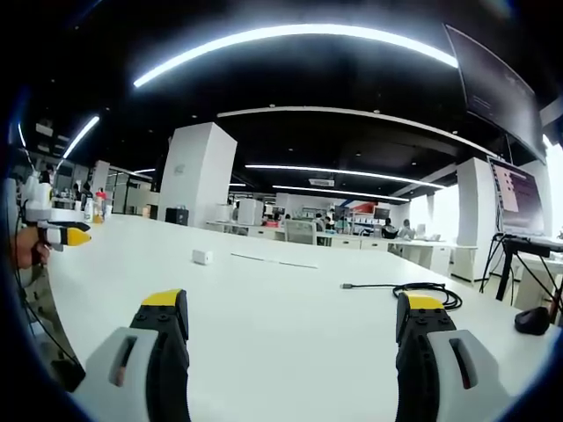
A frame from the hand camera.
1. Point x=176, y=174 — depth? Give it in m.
3.06 m
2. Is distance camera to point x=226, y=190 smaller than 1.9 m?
Nope
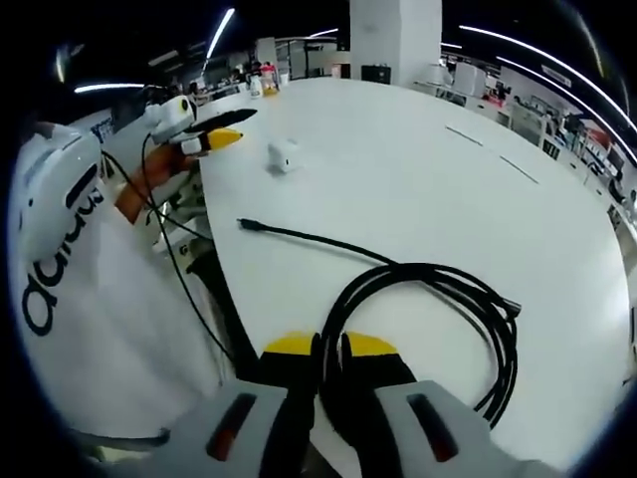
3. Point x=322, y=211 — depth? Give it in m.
0.22 m
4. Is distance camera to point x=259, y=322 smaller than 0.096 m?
Nope
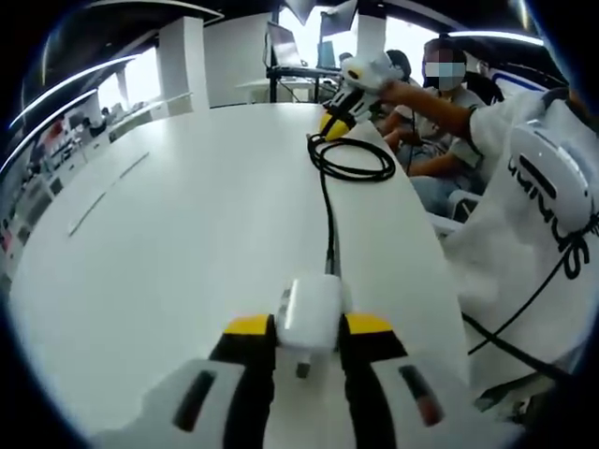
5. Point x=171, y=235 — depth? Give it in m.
0.19 m
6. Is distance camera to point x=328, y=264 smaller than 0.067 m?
Nope
